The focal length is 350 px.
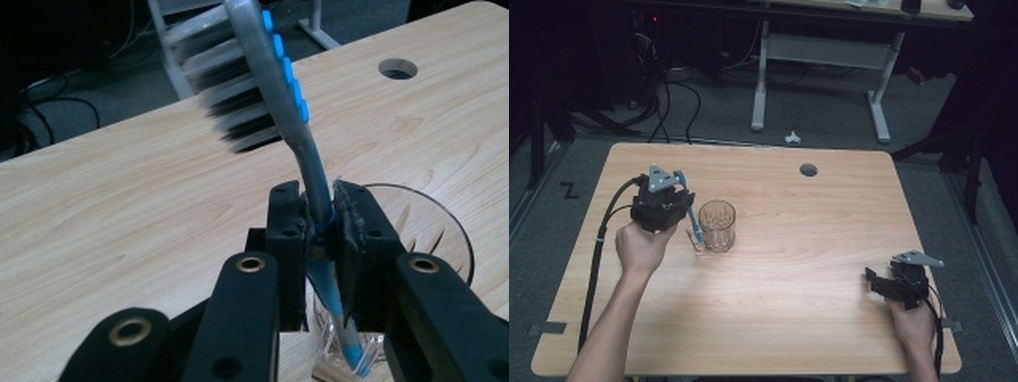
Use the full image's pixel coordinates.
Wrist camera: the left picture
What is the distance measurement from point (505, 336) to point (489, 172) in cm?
32.4

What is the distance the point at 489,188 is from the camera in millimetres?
300

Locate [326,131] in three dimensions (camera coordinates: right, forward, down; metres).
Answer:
(0.078, 0.367, -0.064)

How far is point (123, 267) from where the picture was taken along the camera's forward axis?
0.945 feet

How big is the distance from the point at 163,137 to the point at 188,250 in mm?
148

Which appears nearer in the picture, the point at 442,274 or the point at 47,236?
the point at 442,274

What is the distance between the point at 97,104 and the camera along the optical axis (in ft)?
5.134

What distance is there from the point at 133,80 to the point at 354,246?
177.1cm

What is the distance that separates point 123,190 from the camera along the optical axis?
0.341m

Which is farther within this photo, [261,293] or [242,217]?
[242,217]

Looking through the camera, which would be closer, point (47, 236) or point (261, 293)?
point (261, 293)

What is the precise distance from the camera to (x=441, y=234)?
0.182 m

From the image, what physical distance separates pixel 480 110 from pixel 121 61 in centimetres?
176.8

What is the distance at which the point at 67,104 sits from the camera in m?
1.580

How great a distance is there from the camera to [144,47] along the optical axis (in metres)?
1.848

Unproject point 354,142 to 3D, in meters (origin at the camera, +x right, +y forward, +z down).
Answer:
(0.104, 0.353, -0.051)

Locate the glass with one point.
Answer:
[440,231]

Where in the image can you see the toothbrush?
[296, 126]

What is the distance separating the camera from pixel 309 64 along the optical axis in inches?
17.74
